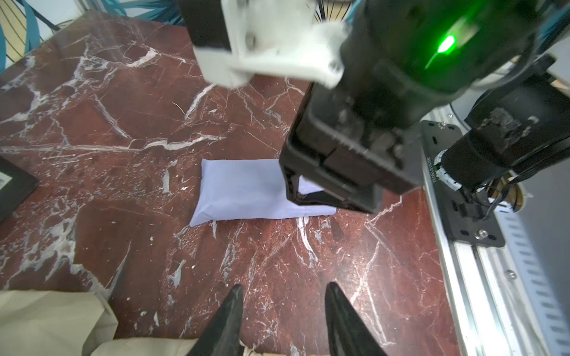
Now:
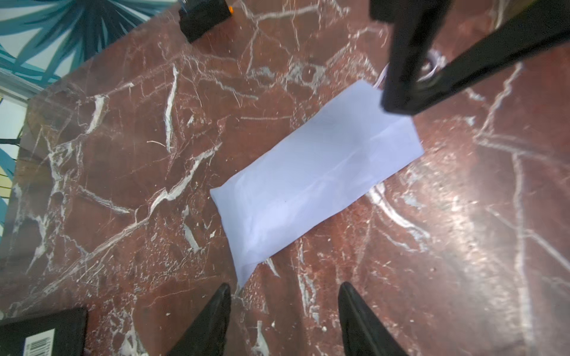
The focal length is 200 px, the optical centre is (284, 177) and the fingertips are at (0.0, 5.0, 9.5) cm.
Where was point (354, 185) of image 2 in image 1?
[292, 209]
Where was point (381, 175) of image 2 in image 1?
[309, 211]
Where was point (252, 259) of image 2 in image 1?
[201, 217]
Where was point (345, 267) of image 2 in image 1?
[261, 254]
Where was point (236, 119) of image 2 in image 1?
[244, 130]
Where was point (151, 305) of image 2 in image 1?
[103, 210]
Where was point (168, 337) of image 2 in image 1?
[103, 239]
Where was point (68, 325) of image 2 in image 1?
[19, 184]
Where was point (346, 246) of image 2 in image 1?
[268, 242]
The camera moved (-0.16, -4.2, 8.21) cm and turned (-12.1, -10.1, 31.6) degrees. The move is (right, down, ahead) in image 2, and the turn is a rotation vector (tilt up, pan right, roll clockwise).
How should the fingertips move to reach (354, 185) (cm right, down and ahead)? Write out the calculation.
In image 1: (292, 209)
Lens distortion: small, but non-square pixels can throw off triangulation
Depth: about 16.9 cm
Right of the camera = (x - centre x) * depth / focal length = (354 - 284) * 16.9 / 200 = 5.9 cm
Down from the camera = (y - centre y) * depth / focal length = (185 - 177) * 16.9 / 200 = 0.7 cm
Offset = (right, down, depth) - fingertips = (5.9, 0.7, 16.9) - (0.0, 5.0, 9.5) = (5.9, -4.3, 7.4) cm
Between the fingers? no
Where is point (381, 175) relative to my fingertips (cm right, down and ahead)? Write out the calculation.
In image 1: (309, 211)
Lens distortion: small
With the camera's turn undone = (309, 211) rotated by (12.1, 10.1, -31.6) degrees = (347, 142)
Disparity in x = 347 - 381 = -34 px
Pixels from centre = 347 - 284 = 63 px
Depth = (focal length * move right - pixels from centre * move ahead) / disparity = (200 * (-0.16) - 63 * 8.21) / (-34) = (-32 - 517.23) / (-34) = -549.23 / (-34) = 16.2 cm
Right of the camera = (x - centre x) * depth / focal length = (381 - 284) * 16.2 / 200 = 7.9 cm
Down from the camera = (y - centre y) * depth / focal length = (175 - 177) * 16.2 / 200 = -0.2 cm
Offset = (right, down, depth) - fingertips = (7.9, -0.2, 16.2) - (0.0, 5.0, 9.5) = (7.9, -5.2, 6.7) cm
Between the fingers? no
